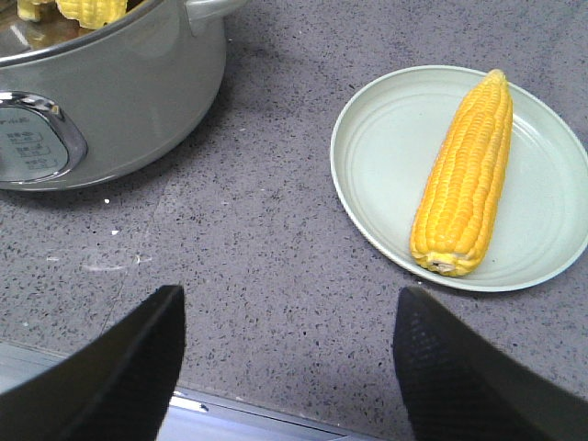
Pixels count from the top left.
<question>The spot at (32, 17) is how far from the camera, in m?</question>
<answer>0.340 m</answer>
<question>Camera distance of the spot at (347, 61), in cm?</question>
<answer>42.5 cm</answer>
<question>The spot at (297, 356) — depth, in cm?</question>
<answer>29.3 cm</answer>
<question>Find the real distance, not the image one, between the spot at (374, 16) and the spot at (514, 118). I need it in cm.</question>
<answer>17.6 cm</answer>
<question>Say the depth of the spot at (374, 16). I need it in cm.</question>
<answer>45.7 cm</answer>
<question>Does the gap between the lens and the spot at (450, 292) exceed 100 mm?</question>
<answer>yes</answer>
